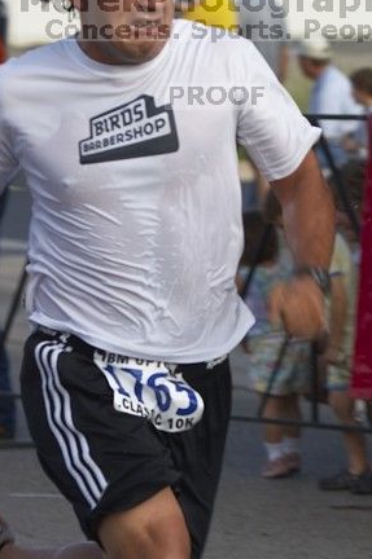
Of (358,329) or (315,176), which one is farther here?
(358,329)

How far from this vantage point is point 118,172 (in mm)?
8460

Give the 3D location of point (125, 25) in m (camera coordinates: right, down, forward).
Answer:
(-0.12, -0.52, 8.36)

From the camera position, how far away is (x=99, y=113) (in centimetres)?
847

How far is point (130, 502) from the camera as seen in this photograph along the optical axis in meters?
8.28

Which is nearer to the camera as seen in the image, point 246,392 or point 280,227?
point 280,227

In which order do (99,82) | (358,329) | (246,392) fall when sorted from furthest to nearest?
(246,392), (358,329), (99,82)

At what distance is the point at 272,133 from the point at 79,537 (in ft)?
19.7

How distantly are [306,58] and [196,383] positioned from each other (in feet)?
64.4

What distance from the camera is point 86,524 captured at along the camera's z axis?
849 centimetres

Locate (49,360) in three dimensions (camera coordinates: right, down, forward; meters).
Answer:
(-0.29, 0.17, 8.63)

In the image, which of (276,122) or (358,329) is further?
(358,329)

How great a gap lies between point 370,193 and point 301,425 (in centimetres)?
136

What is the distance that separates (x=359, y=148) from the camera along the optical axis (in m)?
17.7

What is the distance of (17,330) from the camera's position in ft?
79.1

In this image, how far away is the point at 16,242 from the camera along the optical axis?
31.3 meters

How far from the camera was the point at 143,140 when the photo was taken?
8.42 metres

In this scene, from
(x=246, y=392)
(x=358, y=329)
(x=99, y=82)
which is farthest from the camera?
(x=246, y=392)

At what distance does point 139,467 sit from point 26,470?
8573 millimetres

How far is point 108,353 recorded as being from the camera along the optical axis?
855 centimetres

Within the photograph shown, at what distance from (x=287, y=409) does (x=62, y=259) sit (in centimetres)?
785

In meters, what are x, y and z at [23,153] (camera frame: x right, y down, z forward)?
(-0.34, -0.27, 8.64)

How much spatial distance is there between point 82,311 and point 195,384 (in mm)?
297
